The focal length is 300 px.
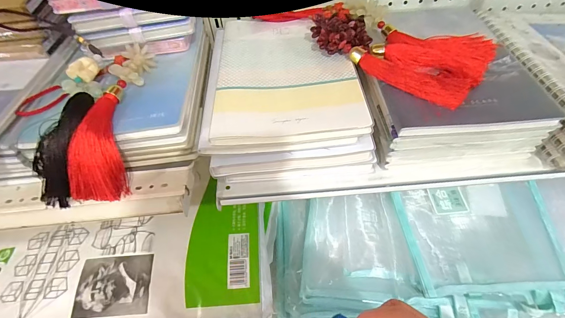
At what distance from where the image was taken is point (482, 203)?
0.517 metres

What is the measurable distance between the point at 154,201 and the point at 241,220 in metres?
0.190

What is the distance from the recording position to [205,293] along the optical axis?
44.8cm

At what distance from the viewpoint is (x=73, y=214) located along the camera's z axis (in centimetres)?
33.7

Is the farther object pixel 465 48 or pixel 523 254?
pixel 523 254

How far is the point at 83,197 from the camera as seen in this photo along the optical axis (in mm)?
320

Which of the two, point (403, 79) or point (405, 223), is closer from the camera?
point (403, 79)

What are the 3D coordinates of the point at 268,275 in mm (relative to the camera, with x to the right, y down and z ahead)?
(-21, 181, 463)

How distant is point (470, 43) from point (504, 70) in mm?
57

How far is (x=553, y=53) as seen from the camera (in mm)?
401

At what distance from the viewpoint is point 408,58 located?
0.383 m

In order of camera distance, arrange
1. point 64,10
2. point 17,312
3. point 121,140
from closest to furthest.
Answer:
point 121,140 < point 64,10 < point 17,312

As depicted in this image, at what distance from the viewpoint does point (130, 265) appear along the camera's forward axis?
1.527ft

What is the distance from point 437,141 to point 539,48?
0.737 ft

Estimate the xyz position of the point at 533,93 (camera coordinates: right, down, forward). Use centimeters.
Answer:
(28.8, -7.5, 34.2)

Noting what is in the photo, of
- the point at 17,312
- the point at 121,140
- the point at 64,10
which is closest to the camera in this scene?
the point at 121,140

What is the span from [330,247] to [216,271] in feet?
0.621

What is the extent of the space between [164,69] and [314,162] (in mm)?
230

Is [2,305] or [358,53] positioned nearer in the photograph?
[358,53]

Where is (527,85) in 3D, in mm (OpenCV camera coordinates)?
(290, -87, 351)

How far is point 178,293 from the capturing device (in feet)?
1.464

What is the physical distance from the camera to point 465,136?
339 millimetres

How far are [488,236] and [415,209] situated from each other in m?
0.124
